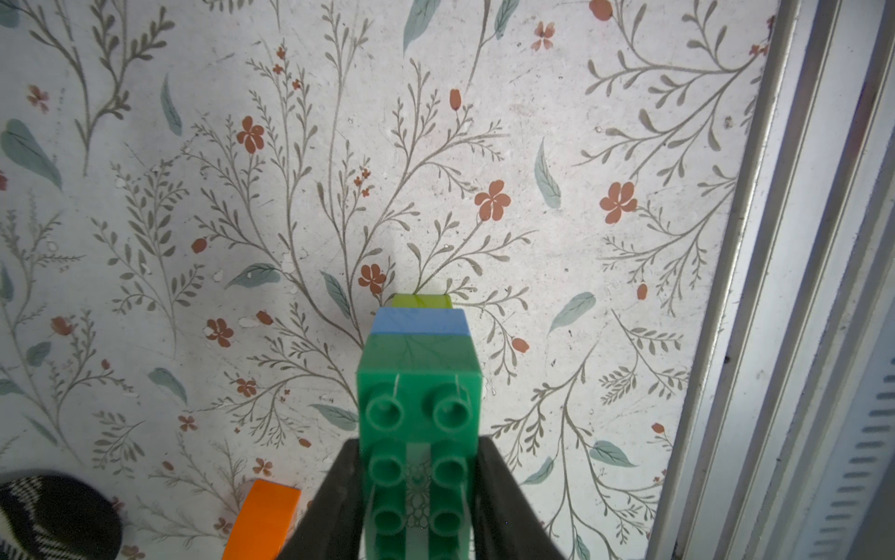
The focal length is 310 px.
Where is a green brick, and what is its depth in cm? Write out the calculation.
Position in the image: (439, 298)
Endpoints: (392, 300), (451, 301)
Size in the image = √((451 − 392)² + (301 − 300)²) = 59 px
Actual size ≈ 3.1 cm
Depth = focal length × actual size / size in the image = 310 × 3.1 / 59 = 16.3 cm
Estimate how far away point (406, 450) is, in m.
0.075
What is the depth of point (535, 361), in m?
0.178
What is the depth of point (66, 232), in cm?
16.0
